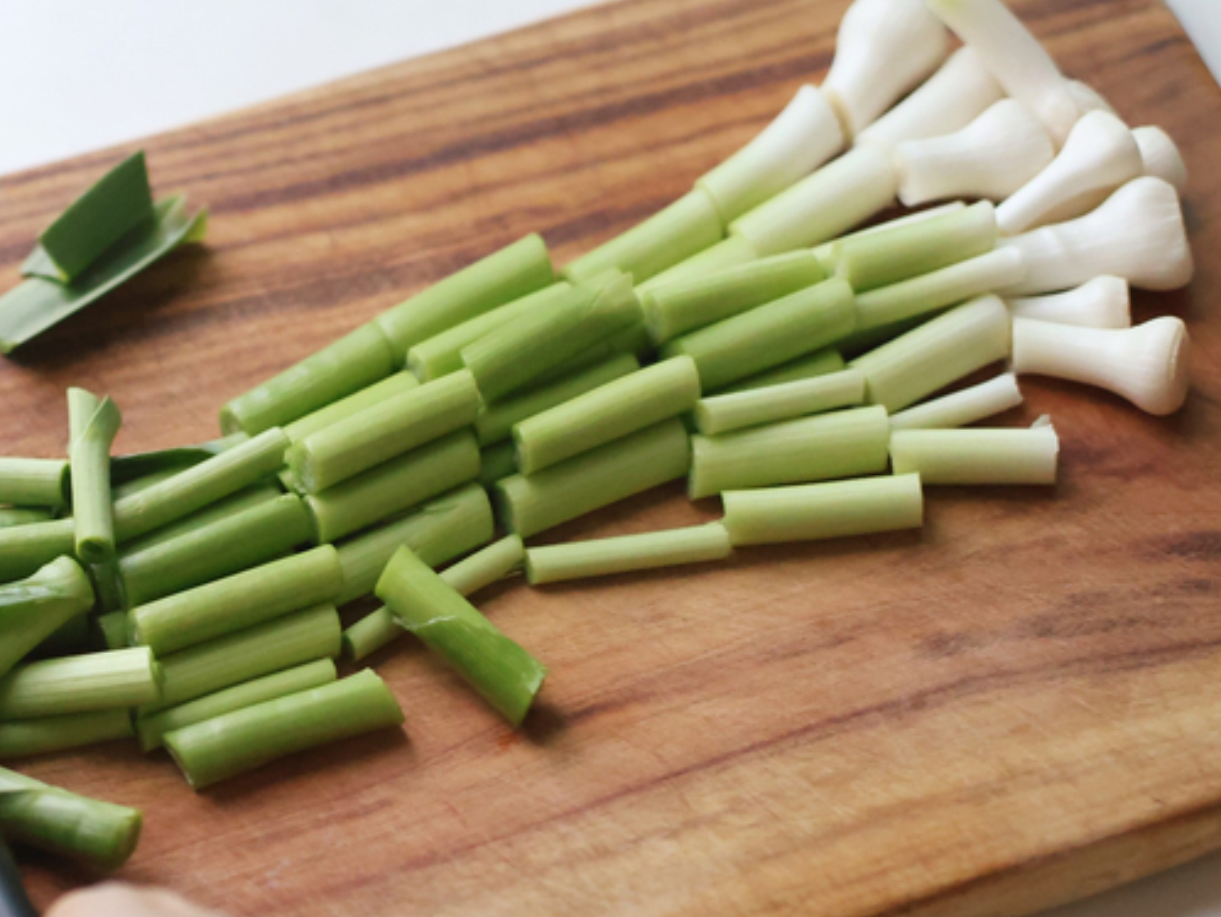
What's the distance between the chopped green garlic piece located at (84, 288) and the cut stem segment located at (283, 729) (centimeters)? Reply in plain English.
In the real scene, the chopped green garlic piece located at (84, 288) and the cut stem segment located at (283, 729) are separated by 12.5 cm, point to point.
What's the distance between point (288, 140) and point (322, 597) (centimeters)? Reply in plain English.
In the real scene, point (288, 140) and point (322, 597) are separated by 13.5 cm, point to point.
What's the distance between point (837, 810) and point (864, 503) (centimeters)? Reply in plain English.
In the real scene, point (837, 810) and point (864, 503) are separated by 7.2 cm, point to point.
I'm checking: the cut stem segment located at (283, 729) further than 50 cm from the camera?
No.
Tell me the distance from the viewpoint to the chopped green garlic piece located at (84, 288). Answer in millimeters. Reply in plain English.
The estimated depth of the chopped green garlic piece located at (84, 288) from the camera is 498 mm.
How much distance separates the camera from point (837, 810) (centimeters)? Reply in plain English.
The distance between the lens and point (837, 810) is 42.4 cm.
